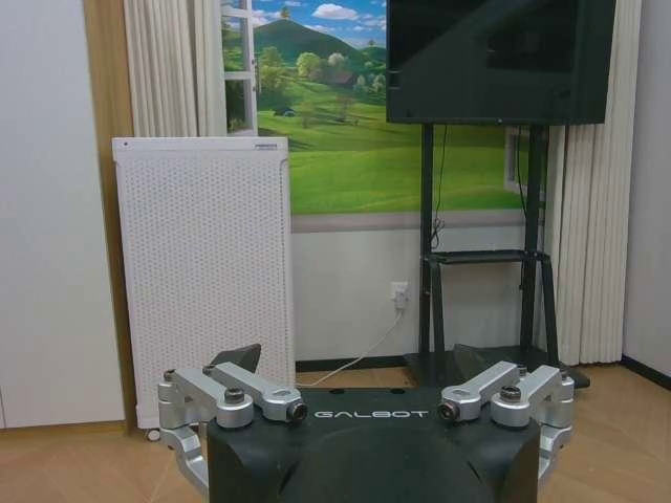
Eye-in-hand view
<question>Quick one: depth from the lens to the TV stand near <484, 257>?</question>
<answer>1.77 meters</answer>
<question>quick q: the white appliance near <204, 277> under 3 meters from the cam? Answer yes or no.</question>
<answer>Yes</answer>
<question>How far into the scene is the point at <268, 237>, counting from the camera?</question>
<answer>1.40 meters</answer>
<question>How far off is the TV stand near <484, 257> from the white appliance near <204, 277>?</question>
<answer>1.15 meters</answer>
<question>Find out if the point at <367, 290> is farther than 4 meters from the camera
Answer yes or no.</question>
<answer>No</answer>
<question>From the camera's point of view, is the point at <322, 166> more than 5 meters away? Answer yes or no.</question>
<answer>No</answer>
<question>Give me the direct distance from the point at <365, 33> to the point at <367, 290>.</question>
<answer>1.17 meters</answer>
